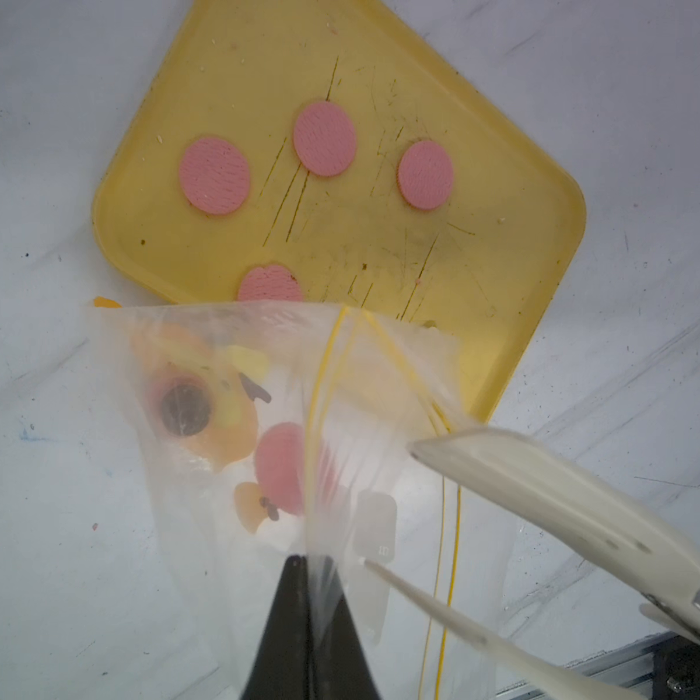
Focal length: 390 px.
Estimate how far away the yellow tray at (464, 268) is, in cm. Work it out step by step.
Physical span ≈ 31.2 cm
Opposite edges: (150, 88), (553, 292)
Apparent span = √((553 − 150)² + (292 − 88)²) = 452 px
Depth = focal length × physical span / apparent span = 390 × 31.2 / 452 = 26.9 cm
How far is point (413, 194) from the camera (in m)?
0.272
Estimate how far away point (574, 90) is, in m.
0.297
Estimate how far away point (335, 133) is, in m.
0.253
